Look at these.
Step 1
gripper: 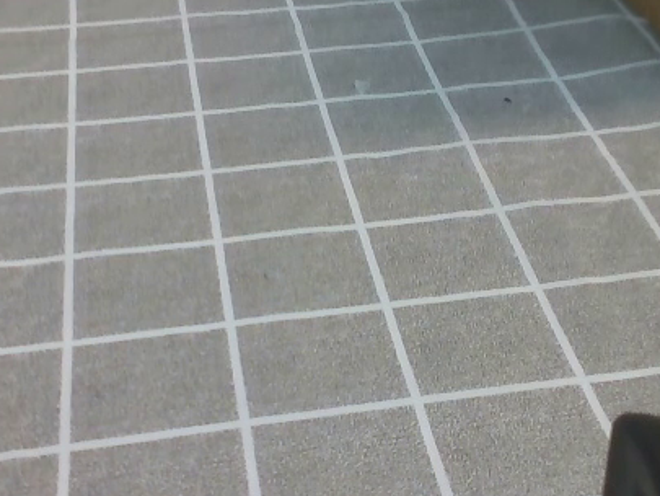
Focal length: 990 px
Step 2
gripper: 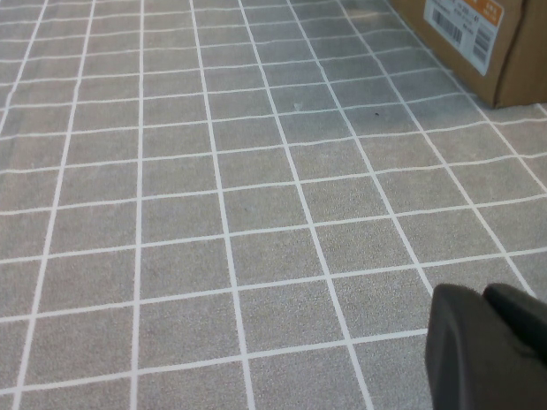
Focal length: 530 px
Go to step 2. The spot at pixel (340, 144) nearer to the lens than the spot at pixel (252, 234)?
No

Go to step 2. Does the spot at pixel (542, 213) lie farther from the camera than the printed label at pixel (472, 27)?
No

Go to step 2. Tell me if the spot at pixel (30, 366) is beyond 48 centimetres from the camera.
No

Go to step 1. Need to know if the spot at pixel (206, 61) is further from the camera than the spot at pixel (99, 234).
Yes

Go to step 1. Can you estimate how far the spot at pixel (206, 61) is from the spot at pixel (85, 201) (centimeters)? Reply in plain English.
As the crow flies, the spot at pixel (85, 201) to the spot at pixel (206, 61) is 10.1 centimetres.

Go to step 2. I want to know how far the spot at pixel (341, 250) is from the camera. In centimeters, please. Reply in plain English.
The spot at pixel (341, 250) appears at a camera distance of 29.5 centimetres.

